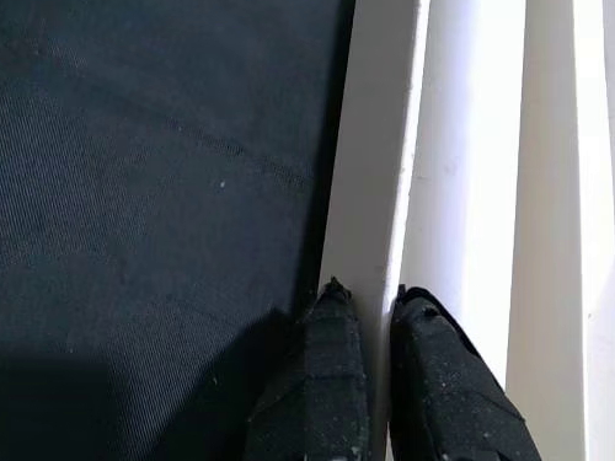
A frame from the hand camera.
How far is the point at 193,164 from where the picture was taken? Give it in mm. Estimated at 115 millimeters.
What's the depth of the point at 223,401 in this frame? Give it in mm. About 105 millimeters from the camera.
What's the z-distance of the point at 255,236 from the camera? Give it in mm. 117 millimeters or so.
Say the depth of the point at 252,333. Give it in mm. Looks like 113 millimeters.
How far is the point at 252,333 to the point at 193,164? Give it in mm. It's about 41 millimeters.
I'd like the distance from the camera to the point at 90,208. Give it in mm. Roughly 101 millimeters.
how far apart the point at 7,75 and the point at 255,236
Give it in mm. Straight line: 59 millimeters.
